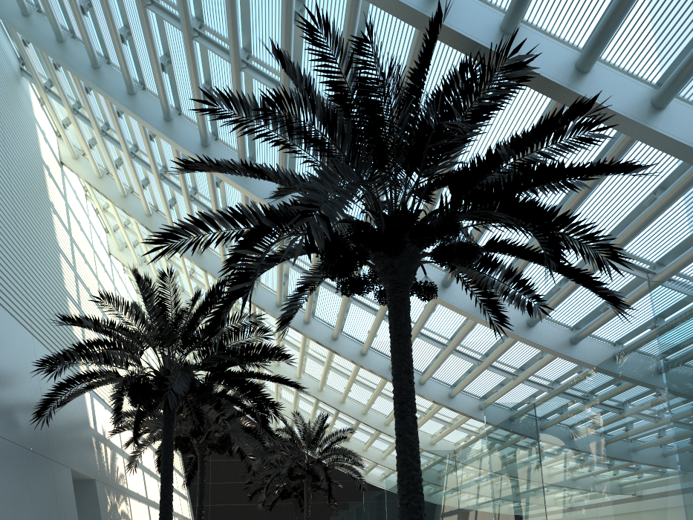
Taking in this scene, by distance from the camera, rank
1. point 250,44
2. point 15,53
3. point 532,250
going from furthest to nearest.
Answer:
point 15,53, point 250,44, point 532,250

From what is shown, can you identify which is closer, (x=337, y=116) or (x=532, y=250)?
(x=337, y=116)

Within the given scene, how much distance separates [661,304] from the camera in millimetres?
3449

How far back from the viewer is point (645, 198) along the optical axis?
9.55 meters

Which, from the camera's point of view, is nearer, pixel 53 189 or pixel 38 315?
pixel 38 315

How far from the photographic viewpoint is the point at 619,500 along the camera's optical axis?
4.46 meters

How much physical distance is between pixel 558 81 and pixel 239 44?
528cm

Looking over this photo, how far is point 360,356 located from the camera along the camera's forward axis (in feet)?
61.7

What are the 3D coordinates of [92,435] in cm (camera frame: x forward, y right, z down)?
(1548, -626, 427)

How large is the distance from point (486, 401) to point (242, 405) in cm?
795

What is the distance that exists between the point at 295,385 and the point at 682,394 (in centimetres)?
959

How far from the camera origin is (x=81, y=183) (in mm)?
23399

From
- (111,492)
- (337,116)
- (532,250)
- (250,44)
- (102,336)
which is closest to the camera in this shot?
(337,116)

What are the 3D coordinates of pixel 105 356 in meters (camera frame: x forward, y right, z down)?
(11.27, -4.22, 1.69)

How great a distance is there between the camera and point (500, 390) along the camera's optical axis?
1684 cm

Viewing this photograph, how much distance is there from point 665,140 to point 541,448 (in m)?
4.01

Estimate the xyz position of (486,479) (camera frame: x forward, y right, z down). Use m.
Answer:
(7.28, 1.65, 2.55)

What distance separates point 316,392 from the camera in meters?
24.4

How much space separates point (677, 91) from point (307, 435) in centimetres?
1920

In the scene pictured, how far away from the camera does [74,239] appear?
64.2ft

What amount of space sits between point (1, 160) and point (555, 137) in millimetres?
11480

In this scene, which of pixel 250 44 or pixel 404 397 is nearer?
pixel 404 397

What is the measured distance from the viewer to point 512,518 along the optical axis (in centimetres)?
558
